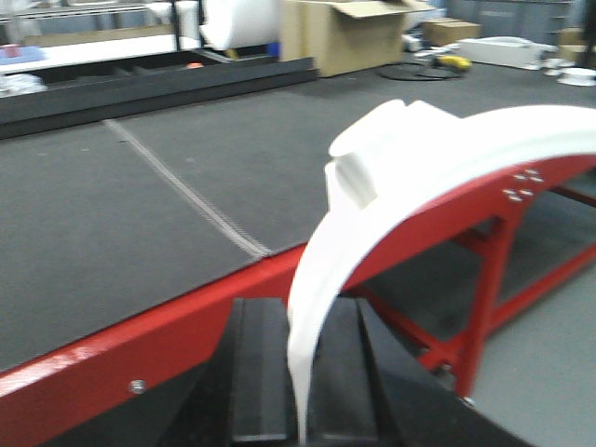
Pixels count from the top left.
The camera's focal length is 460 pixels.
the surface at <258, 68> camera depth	146.8 cm
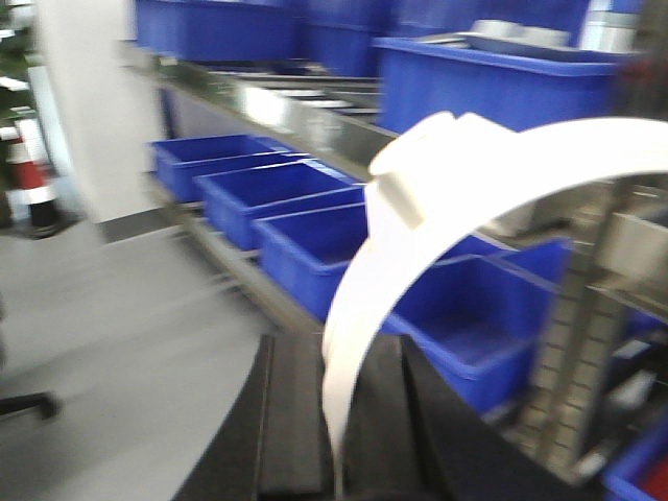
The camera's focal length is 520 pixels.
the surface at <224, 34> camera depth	163.3 cm
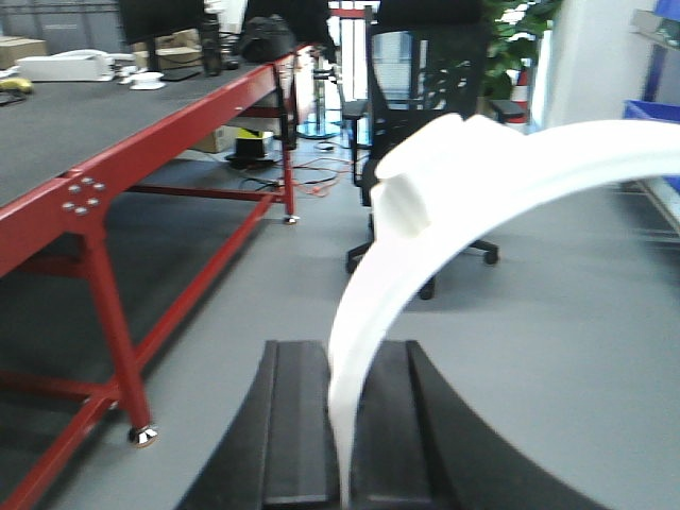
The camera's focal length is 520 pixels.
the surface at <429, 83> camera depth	210.0 cm
